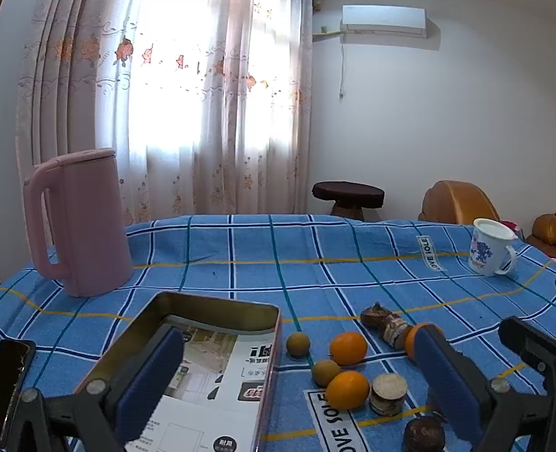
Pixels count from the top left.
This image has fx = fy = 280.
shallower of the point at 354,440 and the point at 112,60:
point at 354,440
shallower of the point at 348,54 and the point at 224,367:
point at 224,367
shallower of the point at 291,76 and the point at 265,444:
point at 265,444
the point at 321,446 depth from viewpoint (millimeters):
164
